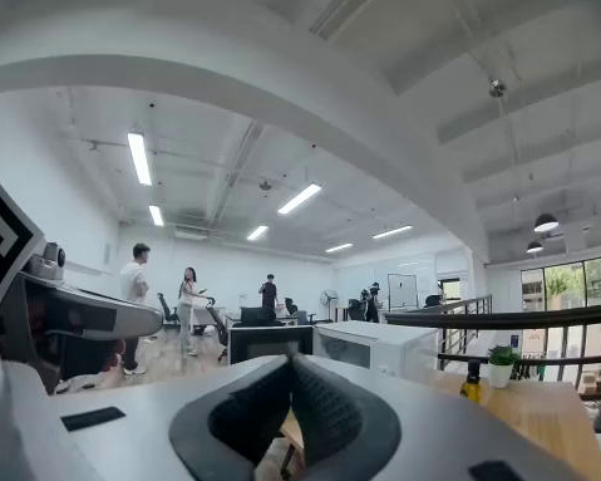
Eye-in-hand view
closer to camera: the spot at pixel (264, 330) or the spot at pixel (144, 207)?
Answer:
the spot at pixel (264, 330)
How far apart are the spot at pixel (364, 136) and the spot at pixel (264, 330) in real space, point to point? Round it. Spell it out.
Answer:
one hundred fifty-four centimetres
whats closer to the camera the spot at pixel (231, 173) or the spot at pixel (128, 222)
Answer:
the spot at pixel (231, 173)
